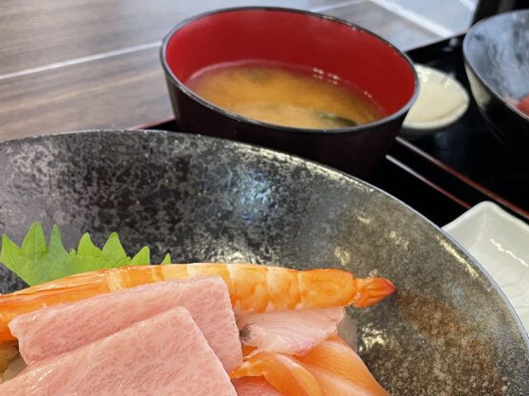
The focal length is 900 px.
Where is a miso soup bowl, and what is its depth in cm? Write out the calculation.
Pixel: (301, 52)
Opposite edges: (160, 50), (410, 106)
Apparent size = sqrt((410 - 160)^2 + (106 - 50)^2) = 256 px
Physical size: about 11.4 cm
Distance = focal length * physical size / apparent size = 900 * 11.4 / 256 = 40.1 cm
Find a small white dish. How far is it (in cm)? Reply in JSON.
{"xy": [527, 266], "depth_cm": 37.9}
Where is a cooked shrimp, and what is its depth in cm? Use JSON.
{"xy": [116, 278], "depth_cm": 27.7}
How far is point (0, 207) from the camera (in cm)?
30.2
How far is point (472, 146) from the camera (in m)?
0.467
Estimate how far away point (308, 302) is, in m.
0.295
